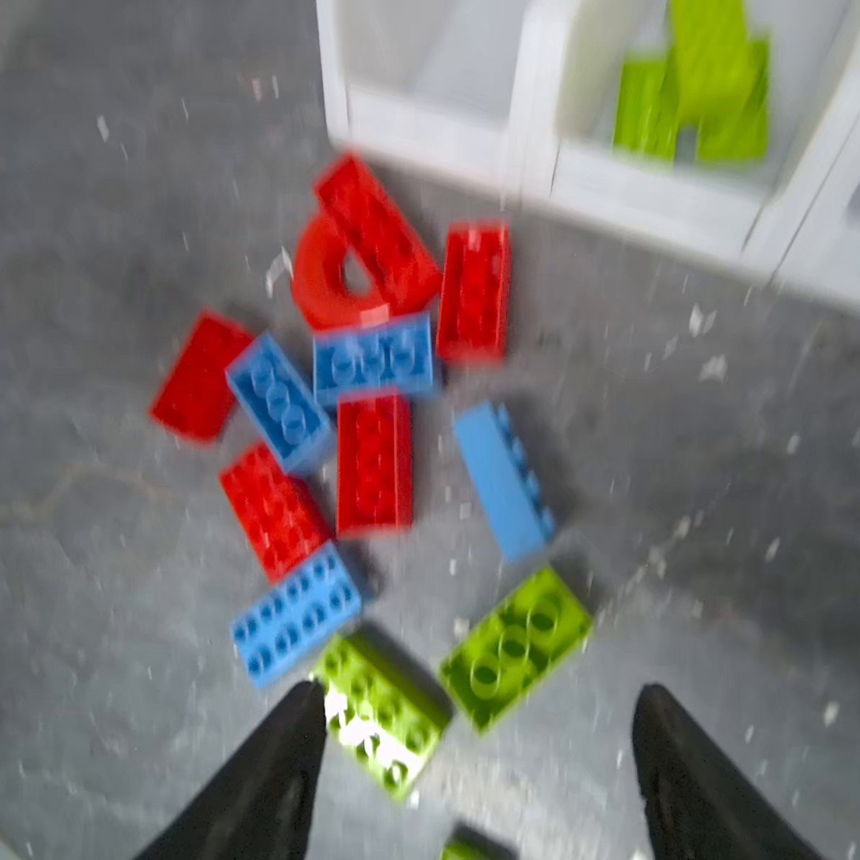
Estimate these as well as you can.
(1) After turning the picture upside down, would the blue brick at pixel (x=490, y=446) end up nearer the top edge than the lime green studded plastic brick at pixel (x=533, y=631)?
A: yes
B: no
Solution: B
(2) If you scatter-plot the objects' pixel coordinates on matplotlib's default y-up axes without inverting them, which of the lime green studded plastic brick at pixel (x=533, y=631) or the blue brick at pixel (x=490, y=446) is plotted higher?
A: the blue brick
B: the lime green studded plastic brick
Solution: B
